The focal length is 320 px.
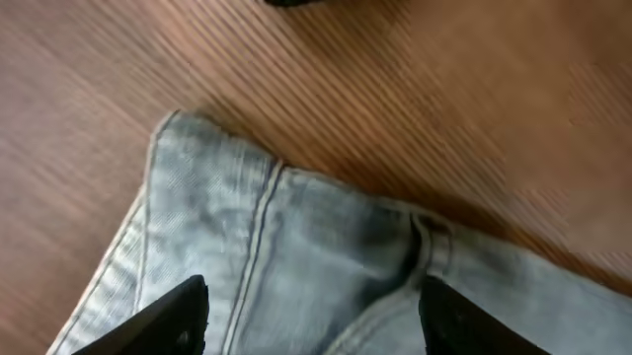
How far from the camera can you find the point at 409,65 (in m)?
0.108

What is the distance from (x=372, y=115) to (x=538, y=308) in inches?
4.30

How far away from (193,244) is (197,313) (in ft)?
0.143

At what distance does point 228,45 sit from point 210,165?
4.2 cm

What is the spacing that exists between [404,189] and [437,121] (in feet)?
0.090

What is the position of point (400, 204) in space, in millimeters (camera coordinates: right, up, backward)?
(32, -10, -122)

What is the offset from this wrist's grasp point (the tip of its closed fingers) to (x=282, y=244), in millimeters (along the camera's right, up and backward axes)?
(-12, 8, -30)

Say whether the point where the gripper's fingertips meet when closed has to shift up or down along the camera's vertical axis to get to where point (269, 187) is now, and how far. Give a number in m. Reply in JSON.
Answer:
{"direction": "up", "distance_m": 0.030}

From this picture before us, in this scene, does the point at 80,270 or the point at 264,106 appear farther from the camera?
the point at 80,270

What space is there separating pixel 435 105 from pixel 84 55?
124 millimetres

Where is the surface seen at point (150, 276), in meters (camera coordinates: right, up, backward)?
(-0.069, -0.041, -0.133)

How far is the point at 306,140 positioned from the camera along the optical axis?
0.116m

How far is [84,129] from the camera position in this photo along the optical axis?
0.118 meters

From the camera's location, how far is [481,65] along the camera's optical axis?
0.108m

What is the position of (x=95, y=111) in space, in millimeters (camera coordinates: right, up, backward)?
(-81, 24, -116)

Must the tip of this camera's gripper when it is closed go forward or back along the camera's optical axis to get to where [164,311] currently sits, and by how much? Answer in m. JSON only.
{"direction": "back", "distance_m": 0.025}

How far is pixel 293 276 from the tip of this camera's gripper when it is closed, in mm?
36

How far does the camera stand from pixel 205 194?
0.395ft

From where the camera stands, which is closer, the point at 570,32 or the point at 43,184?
the point at 570,32

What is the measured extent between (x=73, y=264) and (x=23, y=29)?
0.092 meters

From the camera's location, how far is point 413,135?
115 mm

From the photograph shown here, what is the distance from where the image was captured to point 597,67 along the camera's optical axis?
107 mm

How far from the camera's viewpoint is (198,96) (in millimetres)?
113

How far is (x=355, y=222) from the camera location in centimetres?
12.3
